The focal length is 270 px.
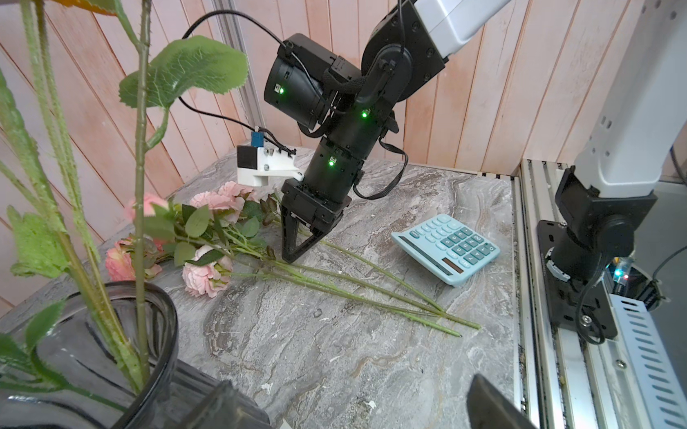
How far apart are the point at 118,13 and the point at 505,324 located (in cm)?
44.3

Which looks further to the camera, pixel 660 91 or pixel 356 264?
pixel 356 264

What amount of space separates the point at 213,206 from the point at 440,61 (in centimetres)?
39.0

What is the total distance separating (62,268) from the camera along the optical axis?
156 millimetres

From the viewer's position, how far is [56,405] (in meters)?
0.14

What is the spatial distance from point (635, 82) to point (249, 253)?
51.3 cm

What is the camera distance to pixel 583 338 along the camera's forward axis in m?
0.32

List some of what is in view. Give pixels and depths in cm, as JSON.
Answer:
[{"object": "pink flowers", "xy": [204, 274], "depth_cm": 39.8}]

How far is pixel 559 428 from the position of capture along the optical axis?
258mm

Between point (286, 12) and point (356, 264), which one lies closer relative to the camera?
point (356, 264)

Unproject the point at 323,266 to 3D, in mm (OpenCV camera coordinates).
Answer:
(-32, 80, 439)

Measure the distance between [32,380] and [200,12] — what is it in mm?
722

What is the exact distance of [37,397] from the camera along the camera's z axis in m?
0.14

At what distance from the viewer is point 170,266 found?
1.541ft

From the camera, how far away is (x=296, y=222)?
0.34 metres

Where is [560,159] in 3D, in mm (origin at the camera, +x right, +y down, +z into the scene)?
(478, -112, 596)

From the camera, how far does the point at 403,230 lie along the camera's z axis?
0.48m

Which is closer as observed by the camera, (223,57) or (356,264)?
(223,57)
